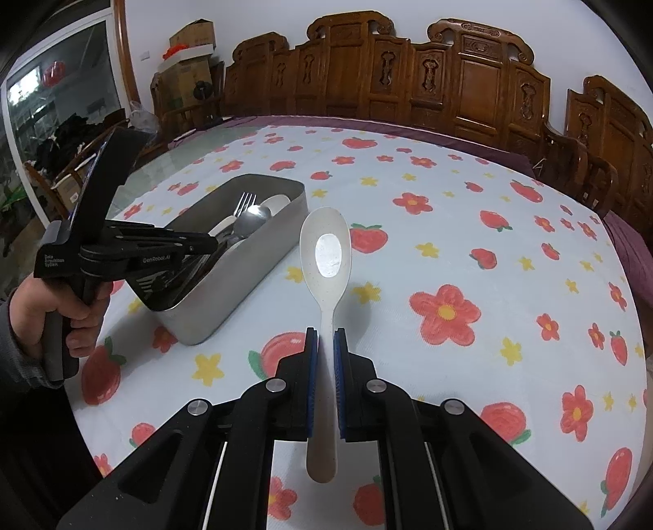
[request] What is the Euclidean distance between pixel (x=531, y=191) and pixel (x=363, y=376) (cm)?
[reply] roughly 53.3 cm
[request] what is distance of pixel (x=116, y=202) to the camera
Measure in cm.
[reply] roughly 48.8 cm
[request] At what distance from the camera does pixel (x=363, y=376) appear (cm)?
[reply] roughly 8.8 cm
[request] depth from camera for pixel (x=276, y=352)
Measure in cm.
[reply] roughly 19.6 cm
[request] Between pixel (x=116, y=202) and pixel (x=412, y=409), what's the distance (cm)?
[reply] roughly 76.9 cm
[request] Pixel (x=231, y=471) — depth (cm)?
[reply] roughly 4.3 cm
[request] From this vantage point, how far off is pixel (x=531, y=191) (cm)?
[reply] roughly 36.4 cm
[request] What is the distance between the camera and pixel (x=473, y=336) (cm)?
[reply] roughly 18.8 cm
